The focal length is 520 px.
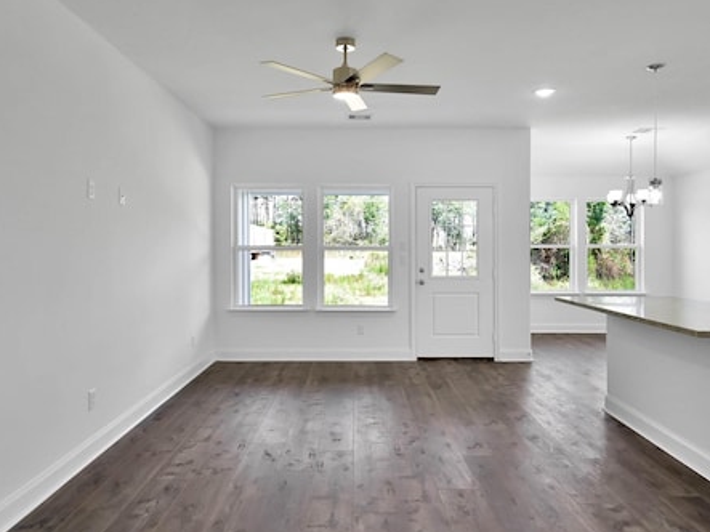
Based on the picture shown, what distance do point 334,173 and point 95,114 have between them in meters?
3.01

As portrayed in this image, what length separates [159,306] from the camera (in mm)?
4300

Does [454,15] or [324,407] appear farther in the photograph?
[324,407]

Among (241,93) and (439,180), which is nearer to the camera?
(241,93)

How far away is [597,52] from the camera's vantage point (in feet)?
11.8

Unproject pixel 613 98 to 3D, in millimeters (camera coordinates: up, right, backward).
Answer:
(1526, 2347, -4721)

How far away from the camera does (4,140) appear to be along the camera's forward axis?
2.39 metres

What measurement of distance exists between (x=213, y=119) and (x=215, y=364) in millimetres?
2645

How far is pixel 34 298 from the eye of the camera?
2632 mm

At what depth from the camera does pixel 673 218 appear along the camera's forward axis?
26.1ft

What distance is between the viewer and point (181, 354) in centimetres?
487

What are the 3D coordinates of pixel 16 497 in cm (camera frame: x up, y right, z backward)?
(-110, -161, -249)

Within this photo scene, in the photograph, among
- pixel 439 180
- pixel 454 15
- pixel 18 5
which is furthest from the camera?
pixel 439 180

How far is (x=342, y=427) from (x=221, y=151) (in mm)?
3517

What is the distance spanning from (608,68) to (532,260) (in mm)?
4485

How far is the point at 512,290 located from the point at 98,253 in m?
4.33

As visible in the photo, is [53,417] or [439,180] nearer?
[53,417]

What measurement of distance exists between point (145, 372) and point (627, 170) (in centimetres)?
713

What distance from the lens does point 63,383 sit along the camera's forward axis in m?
2.92

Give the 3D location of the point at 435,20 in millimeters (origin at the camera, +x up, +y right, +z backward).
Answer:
(1474, 479, -3087)

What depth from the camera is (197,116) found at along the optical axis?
5.25 metres

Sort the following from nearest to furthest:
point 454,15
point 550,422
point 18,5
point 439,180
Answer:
point 18,5 < point 454,15 < point 550,422 < point 439,180

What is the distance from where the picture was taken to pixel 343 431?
3680 millimetres
